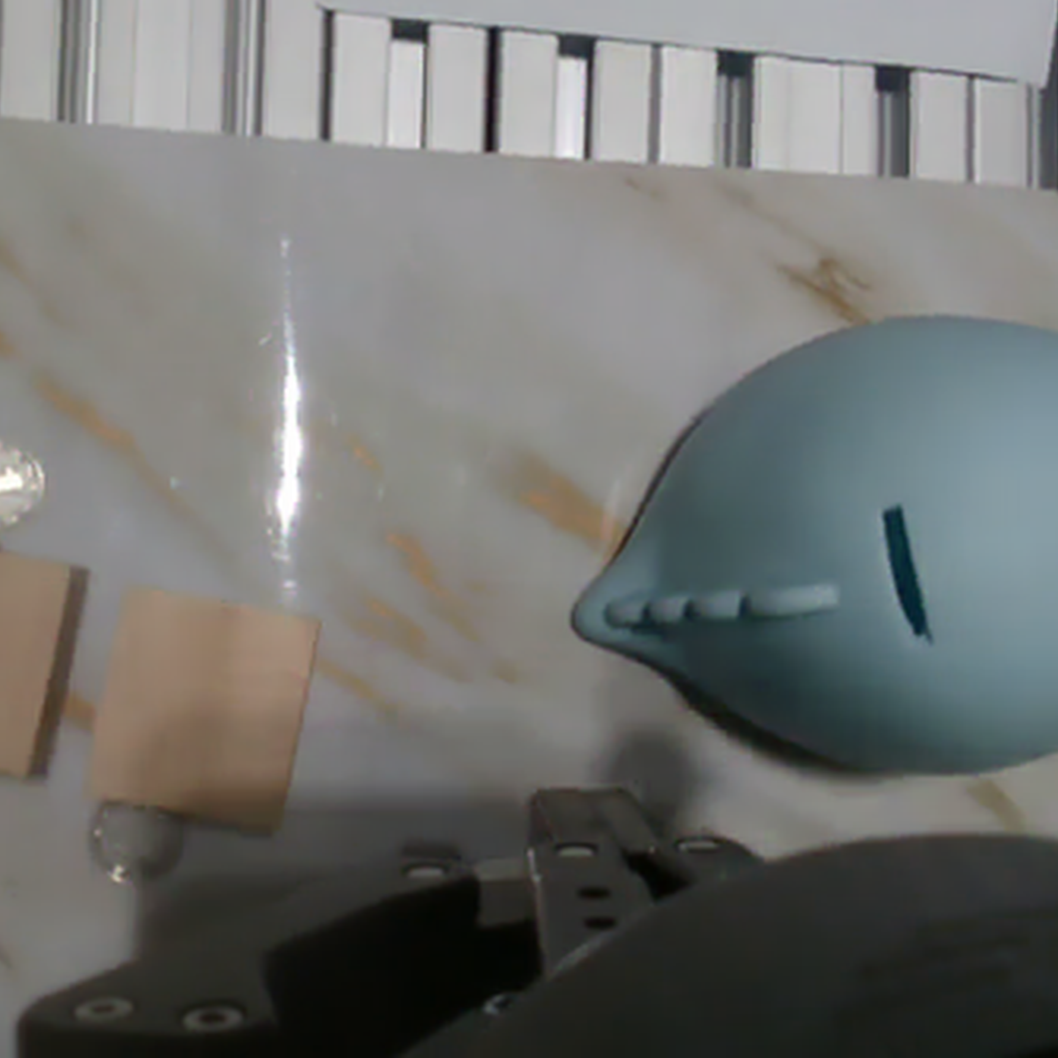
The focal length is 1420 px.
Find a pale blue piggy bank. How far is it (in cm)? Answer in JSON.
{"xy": [907, 579], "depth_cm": 29.0}
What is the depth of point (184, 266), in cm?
38.8
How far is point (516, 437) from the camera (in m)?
0.391
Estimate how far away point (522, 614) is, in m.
0.387
